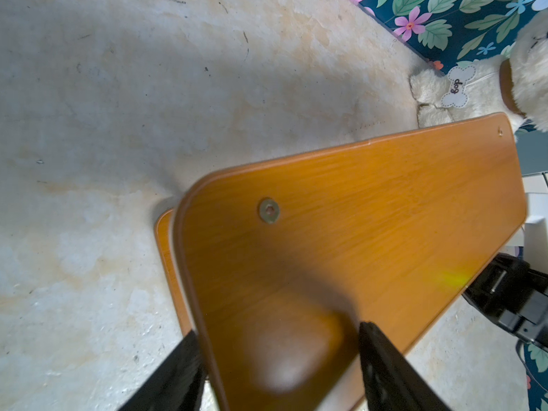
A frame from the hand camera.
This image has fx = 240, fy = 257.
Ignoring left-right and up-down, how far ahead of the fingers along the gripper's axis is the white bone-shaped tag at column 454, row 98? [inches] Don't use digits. thirteen inches
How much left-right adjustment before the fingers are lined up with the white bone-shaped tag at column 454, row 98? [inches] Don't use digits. right: ten inches
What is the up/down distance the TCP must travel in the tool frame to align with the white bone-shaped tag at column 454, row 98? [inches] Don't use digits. up: two inches
